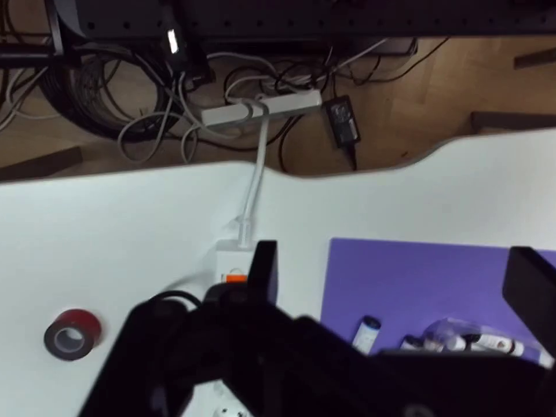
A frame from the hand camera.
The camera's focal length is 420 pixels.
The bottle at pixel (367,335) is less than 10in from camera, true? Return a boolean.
False
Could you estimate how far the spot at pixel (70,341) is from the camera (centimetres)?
49.5cm
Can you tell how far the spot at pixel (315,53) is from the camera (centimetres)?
113.0cm
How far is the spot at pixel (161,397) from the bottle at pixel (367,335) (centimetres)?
47.1cm
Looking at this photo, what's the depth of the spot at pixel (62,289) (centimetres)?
49.8cm
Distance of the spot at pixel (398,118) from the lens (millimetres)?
1212mm
